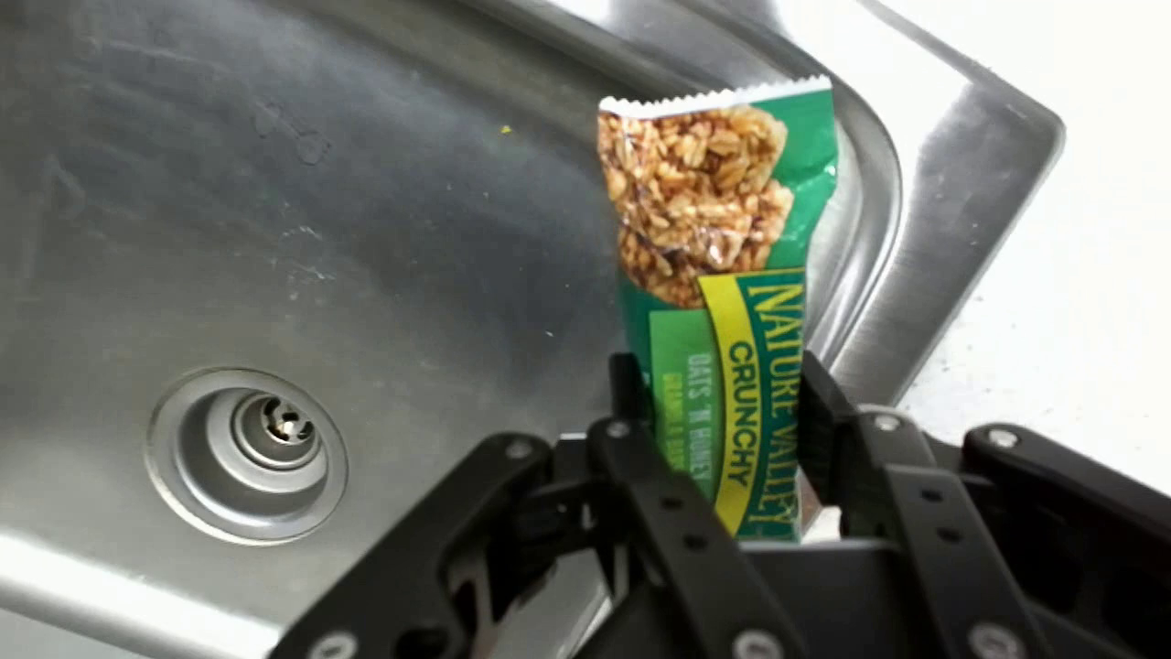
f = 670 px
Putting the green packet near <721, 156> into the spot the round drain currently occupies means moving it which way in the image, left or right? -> left
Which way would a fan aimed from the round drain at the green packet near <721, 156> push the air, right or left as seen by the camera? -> right
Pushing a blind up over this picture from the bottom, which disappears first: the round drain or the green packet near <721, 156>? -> the round drain
